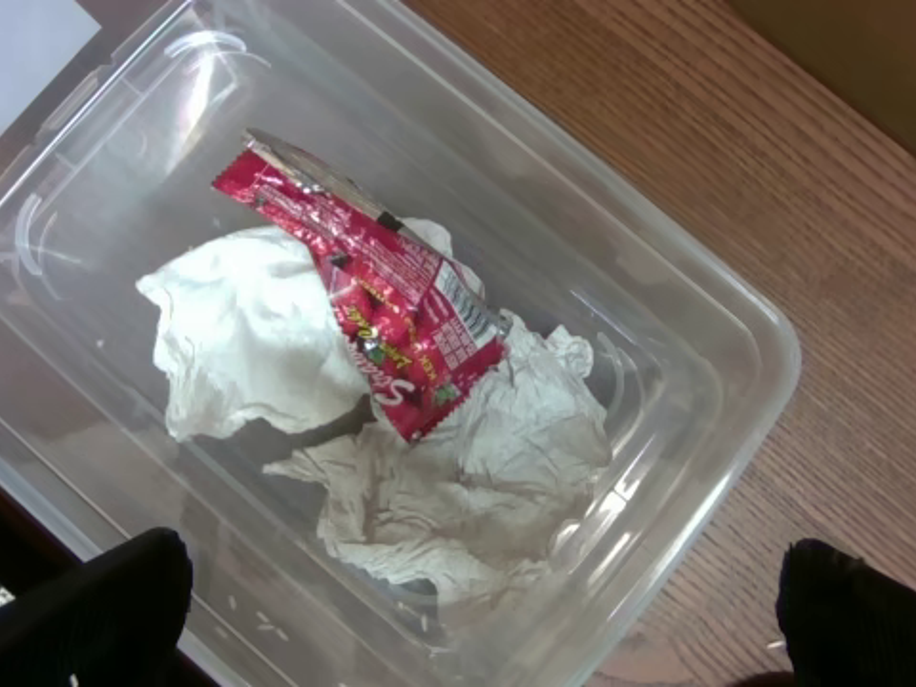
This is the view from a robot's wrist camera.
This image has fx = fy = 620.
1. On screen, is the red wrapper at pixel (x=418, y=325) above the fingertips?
yes
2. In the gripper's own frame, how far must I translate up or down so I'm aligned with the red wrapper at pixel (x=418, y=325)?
down 0.030 m
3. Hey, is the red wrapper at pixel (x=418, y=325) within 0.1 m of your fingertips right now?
no
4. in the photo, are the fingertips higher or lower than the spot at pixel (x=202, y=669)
higher
